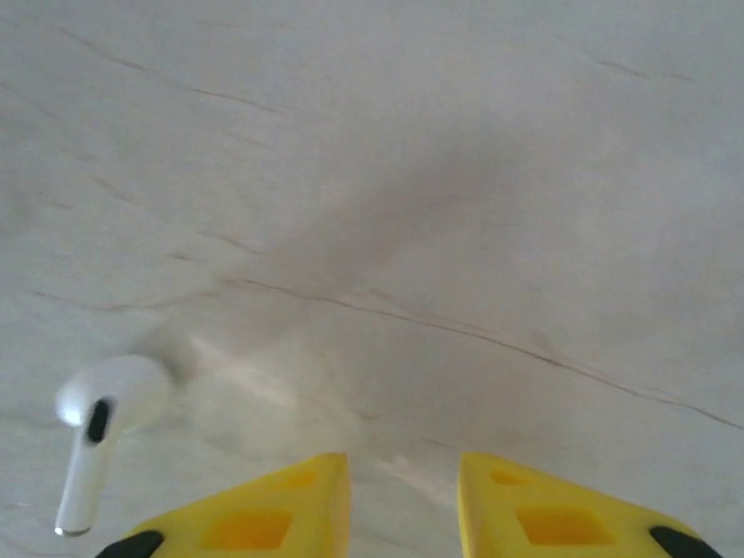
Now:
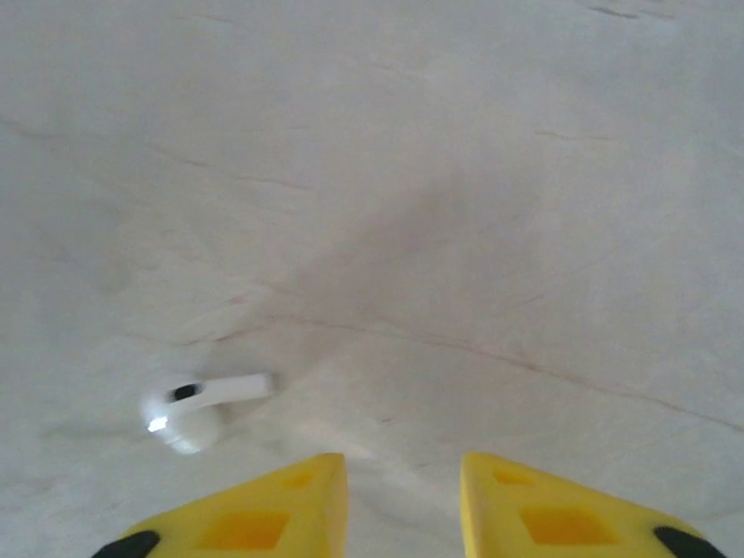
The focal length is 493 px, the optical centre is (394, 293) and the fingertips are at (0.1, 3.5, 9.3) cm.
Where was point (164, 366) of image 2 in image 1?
[79, 335]
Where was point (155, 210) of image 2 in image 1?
[73, 129]
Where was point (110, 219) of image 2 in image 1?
[9, 135]
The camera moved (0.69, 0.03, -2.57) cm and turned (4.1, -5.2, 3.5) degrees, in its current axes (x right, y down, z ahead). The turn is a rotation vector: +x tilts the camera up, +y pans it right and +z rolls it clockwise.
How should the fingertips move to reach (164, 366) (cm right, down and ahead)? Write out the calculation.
In image 1: (79, 335)
Lens distortion: small
Corrected for the turn = (79, 335) rotated by (-4.1, 5.2, -3.5) degrees = (140, 385)
Parallax in x = 140 − 164 = -24 px
Pixels from centre = 140 − 394 = -254 px
Depth = (focal length × move right − pixels from centre × move ahead) ÷ parallax = (493 × 0.69 − (-254) × (-2.57)) ÷ (-24) = (340.17 − 652.78) ÷ (-24) = -312.61 ÷ (-24) = 13.0 cm
Right of the camera = (x − centre x) × depth ÷ focal length = (164 − 394) × 13.0 ÷ 493 = -6.1 cm
Down from the camera = (y − centre y) × depth ÷ focal length = (366 − 293) × 13.0 ÷ 493 = 1.9 cm
From the fingertips = (right, down, depth) − fingertips = (-6.1, 1.9, 13.0) − (0.1, 3.5, 9.3) = (-6.2, -1.6, 3.7) cm
Between the fingers? no
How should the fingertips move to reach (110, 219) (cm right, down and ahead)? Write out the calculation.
In image 1: (9, 135)
Lens distortion: small
Corrected for the turn = (9, 135) rotated by (-4.1, 5.2, -3.5) degrees = (75, 202)
Parallax in x = 75 − 110 = -35 px
Pixels from centre = 75 − 394 = -319 px
Depth = (focal length × move right − pixels from centre × move ahead) ÷ parallax = (493 × 0.69 − (-319) × (-2.57)) ÷ (-35) = (340.17 − 819.83) ÷ (-35) = -479.66 ÷ (-35) = 13.7 cm
Right of the camera = (x − centre x) × depth ÷ focal length = (110 − 394) × 13.7 ÷ 493 = -7.9 cm
Down from the camera = (y − centre y) × depth ÷ focal length = (219 − 293) × 13.7 ÷ 493 = -2.1 cm
From the fingertips = (right, down, depth) − fingertips = (-7.9, -2.1, 13.7) − (0.1, 3.5, 9.3) = (-8.0, -5.6, 4.4) cm
Between the fingers? no
